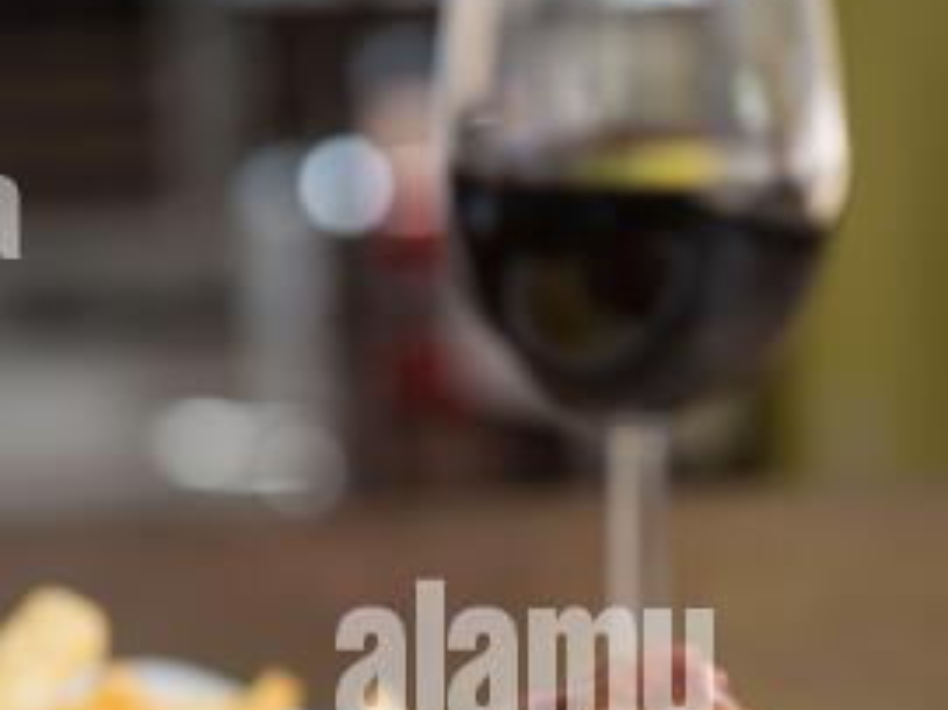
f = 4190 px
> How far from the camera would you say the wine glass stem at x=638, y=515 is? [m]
Around 1.042 m.
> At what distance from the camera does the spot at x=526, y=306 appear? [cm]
102.9 cm.
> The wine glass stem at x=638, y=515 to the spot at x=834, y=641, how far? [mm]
Around 134 mm, point to point.
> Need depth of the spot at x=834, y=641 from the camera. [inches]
It's about 45.7 in away.
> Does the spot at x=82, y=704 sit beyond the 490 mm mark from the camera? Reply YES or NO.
YES
